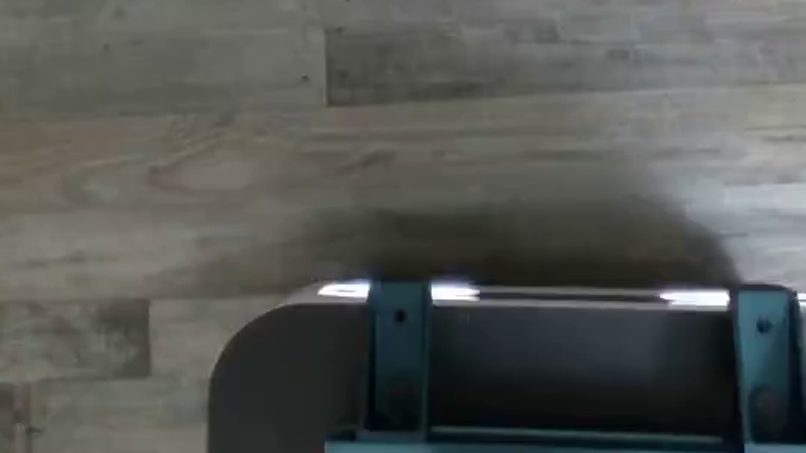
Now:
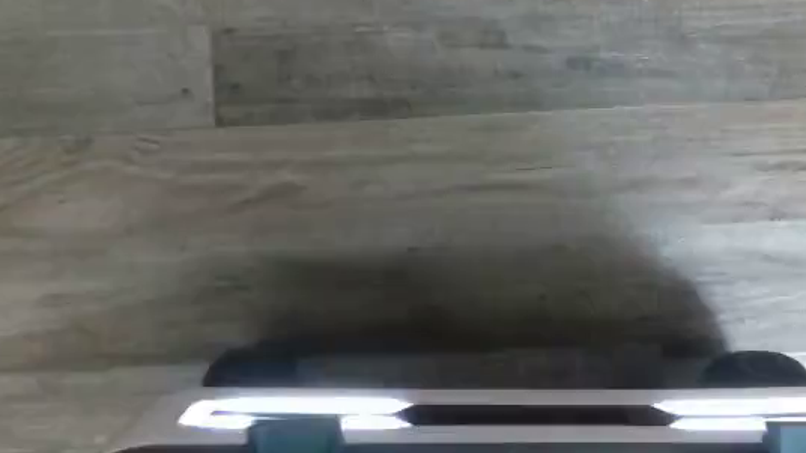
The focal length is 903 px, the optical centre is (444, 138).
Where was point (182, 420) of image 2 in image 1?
[321, 292]
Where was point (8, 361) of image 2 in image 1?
[167, 289]
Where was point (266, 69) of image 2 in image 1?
[368, 61]
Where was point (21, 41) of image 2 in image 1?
[180, 40]
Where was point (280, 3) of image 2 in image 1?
[379, 8]
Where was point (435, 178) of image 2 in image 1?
[501, 147]
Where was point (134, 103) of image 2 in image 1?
[265, 87]
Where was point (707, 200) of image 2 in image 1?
[726, 166]
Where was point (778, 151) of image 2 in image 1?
[786, 125]
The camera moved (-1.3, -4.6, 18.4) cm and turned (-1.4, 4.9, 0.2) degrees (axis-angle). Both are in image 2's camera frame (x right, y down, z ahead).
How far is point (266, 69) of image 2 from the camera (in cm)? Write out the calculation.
Same point in image 1: (368, 61)
Lens distortion: small
With the camera's turn undone = (368, 61) rotated by (1.4, -4.9, -0.2) degrees = (289, 38)
Shift in y = 38 - 69 = -31 px
Pixels from centre = 38 - 138 = -100 px
Depth = (focal length × move down - pixels from centre × move ahead) / shift = (903 × (-4.6) - (-100) × 18.4) / (-31) = (-4153.8 - (-1840)) / (-31) = -2313.8 / (-31) = 74.6 cm
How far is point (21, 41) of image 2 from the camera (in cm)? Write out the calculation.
Same point in image 1: (180, 40)
Lens distortion: small
With the camera's turn undone = (180, 40) rotated by (1.4, -4.9, -0.2) degrees = (92, 15)
Shift in x = 92 - 21 = 71 px
Pixels from centre = 92 - 444 = -352 px
Depth = (focal length × move right - pixels from centre × move ahead) / shift = (903 × (-1.3) - (-352) × 18.4) / 71 = (-1173.9 - (-6476.8)) / 71 = 5302.9 / 71 = 74.7 cm
